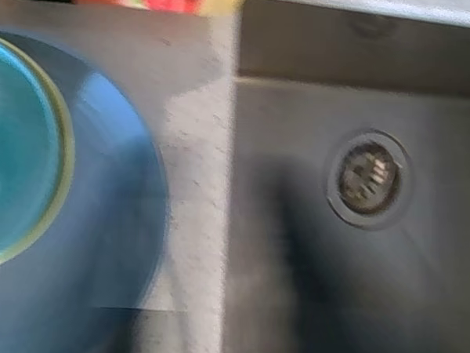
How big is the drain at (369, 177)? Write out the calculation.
True size ~ 11.6 cm
Endpoints: (353, 225), (385, 134)
Apparent size = sqrt((385 - 353)**2 + (225 - 134)**2) = 96 px
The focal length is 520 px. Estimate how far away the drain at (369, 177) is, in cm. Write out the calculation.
Depth = focal length * true size / apparent size = 520 * 11.6 / 96 = 62.8 cm
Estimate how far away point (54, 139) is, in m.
0.246
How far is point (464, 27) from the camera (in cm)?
41.2
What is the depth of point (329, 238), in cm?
61.4
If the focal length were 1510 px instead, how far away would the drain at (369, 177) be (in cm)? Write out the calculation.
Depth = focal length * true size / apparent size = 1510 * 11.6 / 96 = 182.5 cm
